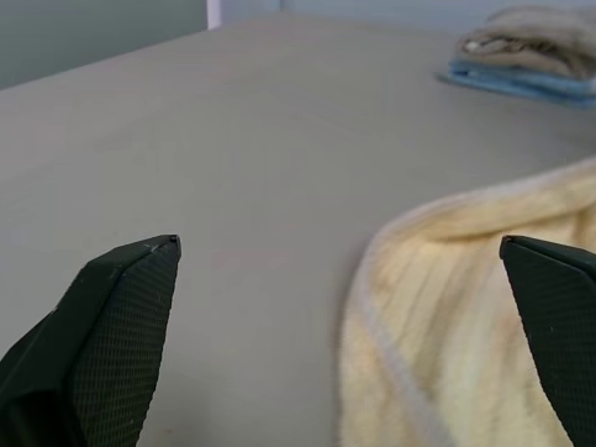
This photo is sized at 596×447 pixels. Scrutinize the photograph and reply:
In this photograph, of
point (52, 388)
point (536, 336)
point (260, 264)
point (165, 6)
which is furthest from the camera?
point (165, 6)

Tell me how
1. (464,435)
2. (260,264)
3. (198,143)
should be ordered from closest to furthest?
1. (464,435)
2. (260,264)
3. (198,143)

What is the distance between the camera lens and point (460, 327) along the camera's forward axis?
21.2 cm

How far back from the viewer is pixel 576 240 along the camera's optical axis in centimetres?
26.3

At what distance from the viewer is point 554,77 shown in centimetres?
47.9

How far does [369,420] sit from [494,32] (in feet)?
1.44

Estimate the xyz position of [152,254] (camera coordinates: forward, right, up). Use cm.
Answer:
(8.9, -2.7, -0.6)

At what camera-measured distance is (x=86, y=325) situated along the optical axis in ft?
0.21

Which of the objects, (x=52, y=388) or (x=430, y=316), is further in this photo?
(x=430, y=316)

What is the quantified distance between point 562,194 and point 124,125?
0.34m

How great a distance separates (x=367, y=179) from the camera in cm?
34.7

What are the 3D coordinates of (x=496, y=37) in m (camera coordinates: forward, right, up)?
(0.487, 0.201, 0.188)

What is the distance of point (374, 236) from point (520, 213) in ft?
0.27

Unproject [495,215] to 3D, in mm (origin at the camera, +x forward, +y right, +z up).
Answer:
(271, 109, 5)

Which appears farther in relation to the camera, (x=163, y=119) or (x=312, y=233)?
(x=163, y=119)

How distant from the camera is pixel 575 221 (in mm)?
279

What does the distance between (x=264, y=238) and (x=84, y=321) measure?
21.9 centimetres

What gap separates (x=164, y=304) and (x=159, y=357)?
0.033 feet

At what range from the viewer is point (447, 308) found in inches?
8.99

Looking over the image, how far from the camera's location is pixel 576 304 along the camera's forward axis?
0.08 m

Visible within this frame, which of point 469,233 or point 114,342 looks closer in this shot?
point 114,342

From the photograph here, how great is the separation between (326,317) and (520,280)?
142mm

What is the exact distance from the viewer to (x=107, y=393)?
2.69 inches
